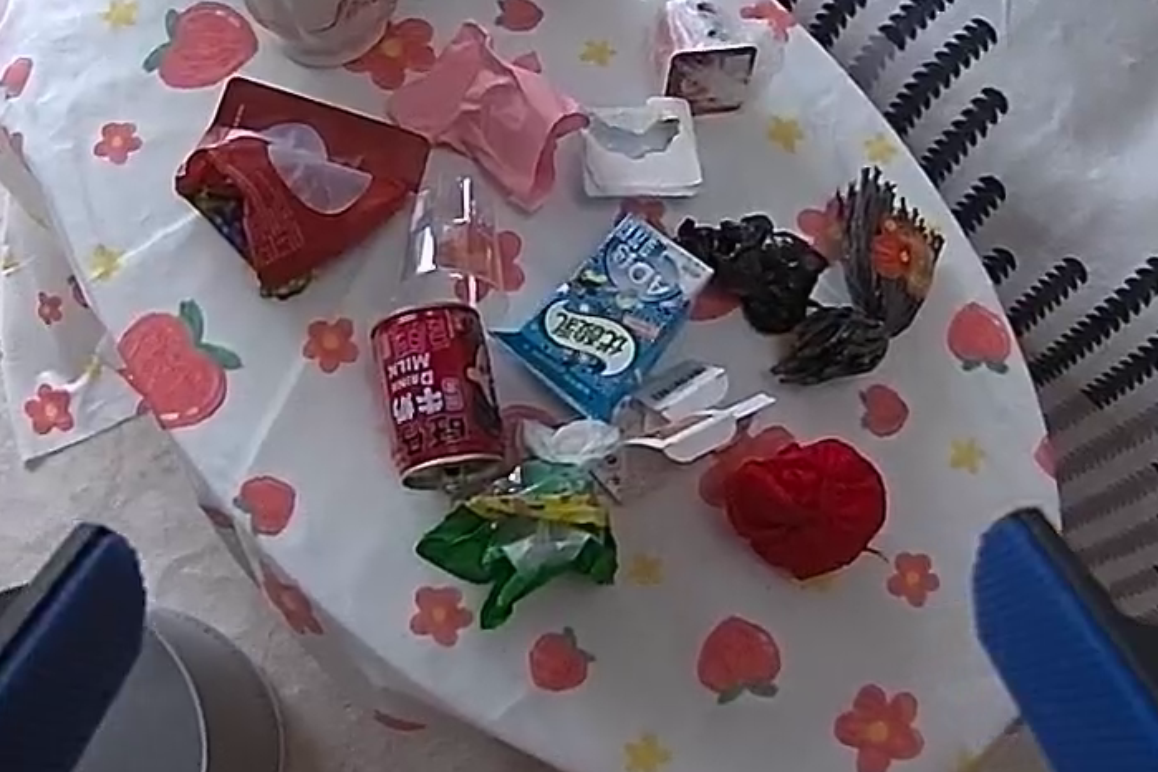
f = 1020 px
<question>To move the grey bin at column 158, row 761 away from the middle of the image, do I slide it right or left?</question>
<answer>left</answer>
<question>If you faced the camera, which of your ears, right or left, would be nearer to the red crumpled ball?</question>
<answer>left</answer>
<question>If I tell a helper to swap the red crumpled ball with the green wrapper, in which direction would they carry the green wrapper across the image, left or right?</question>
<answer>right</answer>
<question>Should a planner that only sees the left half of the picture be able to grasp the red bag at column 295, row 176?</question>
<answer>yes</answer>
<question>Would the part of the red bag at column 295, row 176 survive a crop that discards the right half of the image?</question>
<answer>yes</answer>
